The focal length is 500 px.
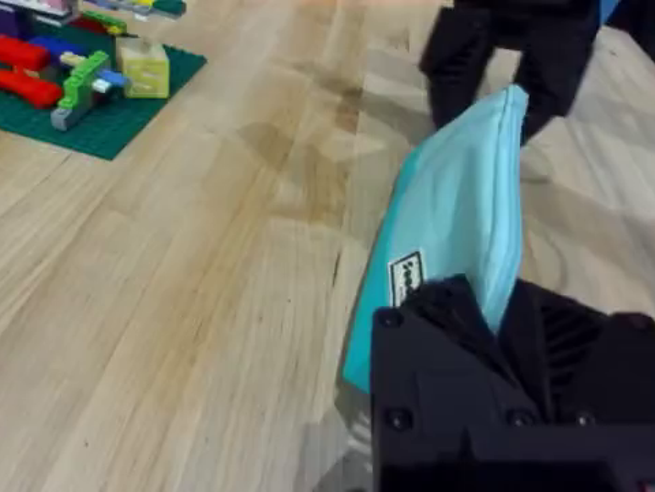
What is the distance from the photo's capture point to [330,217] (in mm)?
321

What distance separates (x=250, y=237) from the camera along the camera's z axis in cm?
29.3

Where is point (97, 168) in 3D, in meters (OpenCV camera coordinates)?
(-0.137, -0.046, 0.309)

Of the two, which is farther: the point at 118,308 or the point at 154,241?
the point at 154,241

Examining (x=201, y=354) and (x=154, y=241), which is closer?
(x=201, y=354)

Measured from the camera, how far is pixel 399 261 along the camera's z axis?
8.95 inches

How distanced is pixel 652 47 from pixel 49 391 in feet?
5.789

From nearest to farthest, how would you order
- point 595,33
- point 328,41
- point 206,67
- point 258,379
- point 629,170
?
point 258,379, point 595,33, point 206,67, point 629,170, point 328,41

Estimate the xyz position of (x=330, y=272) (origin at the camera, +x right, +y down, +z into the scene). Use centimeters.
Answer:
(0.2, 1.5, 28.6)

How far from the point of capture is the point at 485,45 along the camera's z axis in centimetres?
33.5

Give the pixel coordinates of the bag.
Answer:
(456, 234)

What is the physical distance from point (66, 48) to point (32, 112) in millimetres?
53

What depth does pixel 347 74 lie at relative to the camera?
475 millimetres

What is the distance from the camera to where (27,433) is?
19.5cm

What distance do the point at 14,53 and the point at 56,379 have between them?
9.31 inches

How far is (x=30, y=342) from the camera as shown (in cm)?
22.2

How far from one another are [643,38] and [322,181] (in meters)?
1.471

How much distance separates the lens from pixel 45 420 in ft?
0.655
